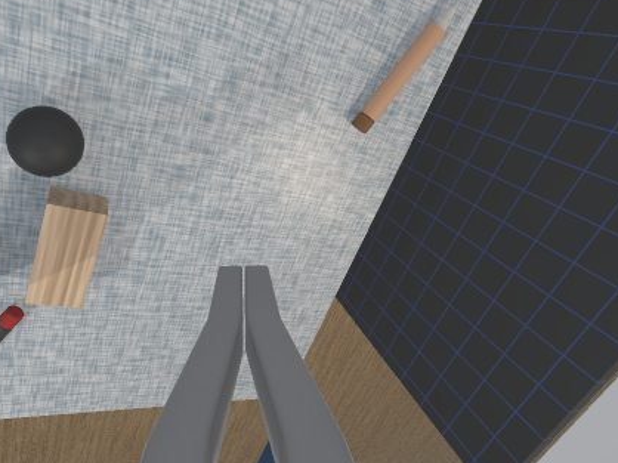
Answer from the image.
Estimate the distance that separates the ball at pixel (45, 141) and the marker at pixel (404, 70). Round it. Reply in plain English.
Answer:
Straight-line distance, the ball at pixel (45, 141) to the marker at pixel (404, 70): 10 inches.
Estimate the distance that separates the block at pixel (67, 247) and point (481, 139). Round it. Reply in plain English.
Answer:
Straight-line distance, the block at pixel (67, 247) to point (481, 139): 21 inches.
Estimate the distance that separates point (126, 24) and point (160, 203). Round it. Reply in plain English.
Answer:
Straight-line distance, point (126, 24) to point (160, 203): 5 inches.
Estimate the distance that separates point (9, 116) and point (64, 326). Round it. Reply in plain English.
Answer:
Straight-line distance, point (9, 116) to point (64, 326): 7 inches.
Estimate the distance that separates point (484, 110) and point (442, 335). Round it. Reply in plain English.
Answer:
Straight-line distance, point (484, 110) to point (442, 335): 12 inches.
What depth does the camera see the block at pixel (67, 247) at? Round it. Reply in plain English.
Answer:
Seen from the camera, the block at pixel (67, 247) lies at a depth of 10 inches.
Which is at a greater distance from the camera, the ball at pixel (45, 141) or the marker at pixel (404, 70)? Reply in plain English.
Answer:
Seen from the camera, of the ball at pixel (45, 141) and the marker at pixel (404, 70) the further one is the marker.
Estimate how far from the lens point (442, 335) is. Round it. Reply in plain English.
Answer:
The distance between the lens and point (442, 335) is 23 inches.
